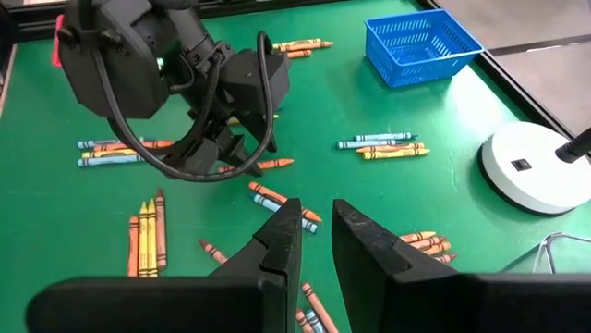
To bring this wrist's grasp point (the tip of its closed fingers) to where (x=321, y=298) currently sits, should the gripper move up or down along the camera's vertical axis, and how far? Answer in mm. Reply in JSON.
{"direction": "down", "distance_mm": 114}

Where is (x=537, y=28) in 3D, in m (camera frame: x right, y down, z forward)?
(1.791, -0.986, 2.169)

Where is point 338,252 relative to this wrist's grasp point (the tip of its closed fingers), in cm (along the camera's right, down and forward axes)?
(0.4, 0.9, -1.4)

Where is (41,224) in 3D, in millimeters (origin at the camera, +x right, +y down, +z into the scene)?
(-269, 65, 318)

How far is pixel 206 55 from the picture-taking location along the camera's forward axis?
0.265m

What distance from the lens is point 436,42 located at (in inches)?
20.29

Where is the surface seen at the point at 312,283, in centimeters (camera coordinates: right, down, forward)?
(2.0, 12.1, 30.3)

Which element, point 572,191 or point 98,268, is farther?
point 572,191

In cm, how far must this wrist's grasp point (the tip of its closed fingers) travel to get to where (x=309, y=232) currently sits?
23.0

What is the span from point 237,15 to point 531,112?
50.7 cm

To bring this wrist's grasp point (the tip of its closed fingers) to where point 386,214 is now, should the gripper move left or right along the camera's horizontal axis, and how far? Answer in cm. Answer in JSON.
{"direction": "right", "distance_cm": 9.9}

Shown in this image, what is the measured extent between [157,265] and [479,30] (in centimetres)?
255.2

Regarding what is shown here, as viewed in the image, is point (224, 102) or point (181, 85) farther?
point (224, 102)

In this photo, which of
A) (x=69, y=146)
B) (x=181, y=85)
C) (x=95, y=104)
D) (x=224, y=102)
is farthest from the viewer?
(x=69, y=146)

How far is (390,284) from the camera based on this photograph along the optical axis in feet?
0.202

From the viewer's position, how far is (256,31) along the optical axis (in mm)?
522

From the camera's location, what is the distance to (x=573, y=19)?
7.421 feet

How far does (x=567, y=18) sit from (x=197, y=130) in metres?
3.139

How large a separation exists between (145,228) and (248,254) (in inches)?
11.58

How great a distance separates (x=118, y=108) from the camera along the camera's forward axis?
192 mm

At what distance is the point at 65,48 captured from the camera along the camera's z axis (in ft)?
0.596

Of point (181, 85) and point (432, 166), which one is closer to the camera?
point (181, 85)

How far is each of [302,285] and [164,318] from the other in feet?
0.933

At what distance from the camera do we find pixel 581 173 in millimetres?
361

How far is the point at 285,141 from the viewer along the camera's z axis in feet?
1.308

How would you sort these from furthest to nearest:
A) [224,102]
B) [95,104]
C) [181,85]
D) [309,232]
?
[309,232] > [224,102] > [181,85] > [95,104]

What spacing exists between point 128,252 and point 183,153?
0.130 meters
